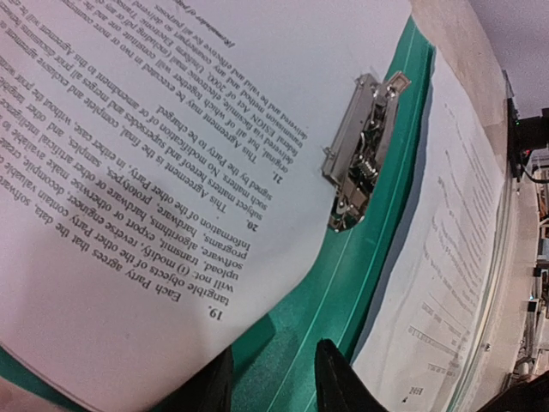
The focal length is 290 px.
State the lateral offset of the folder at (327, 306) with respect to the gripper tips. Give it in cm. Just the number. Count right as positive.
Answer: 2.3
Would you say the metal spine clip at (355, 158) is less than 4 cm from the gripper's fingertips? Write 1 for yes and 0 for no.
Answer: 0
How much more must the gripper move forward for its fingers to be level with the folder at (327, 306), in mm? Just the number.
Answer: 26
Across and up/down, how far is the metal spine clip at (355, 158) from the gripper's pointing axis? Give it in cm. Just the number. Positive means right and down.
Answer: (3.6, -5.2)
